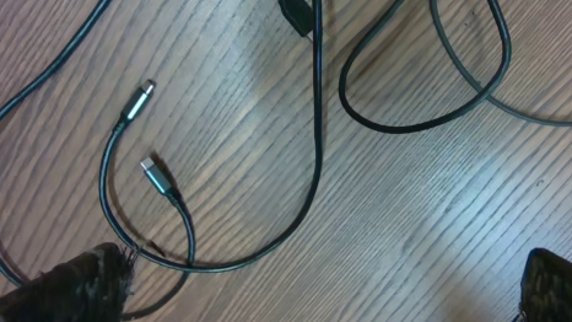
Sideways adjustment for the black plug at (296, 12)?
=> Left by 1.0 in
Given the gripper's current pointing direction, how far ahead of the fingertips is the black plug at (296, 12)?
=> 7.8 in
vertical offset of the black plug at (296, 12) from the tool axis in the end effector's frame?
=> Up by 1.0 in
